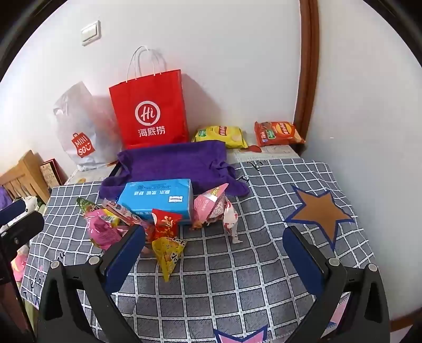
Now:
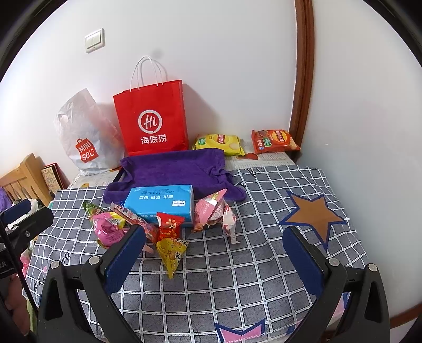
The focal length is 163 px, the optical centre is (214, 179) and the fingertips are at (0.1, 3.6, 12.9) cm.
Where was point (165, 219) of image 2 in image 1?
[161, 216]
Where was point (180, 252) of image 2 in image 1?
[177, 253]
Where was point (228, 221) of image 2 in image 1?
[230, 219]
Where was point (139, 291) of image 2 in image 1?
[133, 293]
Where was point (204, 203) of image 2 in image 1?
[203, 199]
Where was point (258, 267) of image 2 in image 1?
[261, 269]
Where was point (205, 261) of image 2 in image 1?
[204, 262]
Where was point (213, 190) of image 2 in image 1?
[213, 185]
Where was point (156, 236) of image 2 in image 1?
[152, 234]
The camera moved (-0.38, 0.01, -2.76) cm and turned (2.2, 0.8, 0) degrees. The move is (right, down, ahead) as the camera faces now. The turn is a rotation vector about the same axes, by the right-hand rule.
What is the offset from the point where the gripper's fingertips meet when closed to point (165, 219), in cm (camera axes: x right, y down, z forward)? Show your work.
Same point in image 1: (161, 216)
Lens distortion: small
With the camera's turn undone = (161, 216) rotated by (-2.2, -0.8, 0) degrees = (158, 223)
Disparity in x = 158 - 165 = -7 px, too small to triangulate
Estimated depth ~ 29.8 cm
Right of the camera ~ -9.3 cm
Down from the camera ~ 7.7 cm
From the fingertips = (right, down, depth) - fingertips = (-9.3, 7.7, 29.8) - (0.1, 3.6, 12.9) = (-9.4, 4.1, 16.9) cm
If I closed now, would that point be between the fingertips? no
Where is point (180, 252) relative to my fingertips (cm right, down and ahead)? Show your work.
Same point in image 1: (177, 253)
Lens distortion: small
With the camera's turn undone = (177, 253) rotated by (-2.2, -0.8, 0) degrees = (174, 261)
Disparity in y = 261 - 252 = 9 px, too small to triangulate
Estimated depth ~ 26.1 cm
Right of the camera ~ -5.8 cm
Down from the camera ~ 12.9 cm
From the fingertips = (right, down, depth) - fingertips = (-5.8, 12.9, 26.1) - (0.1, 3.6, 12.9) = (-5.9, 9.3, 13.2) cm
If I closed now, would that point be between the fingertips? no
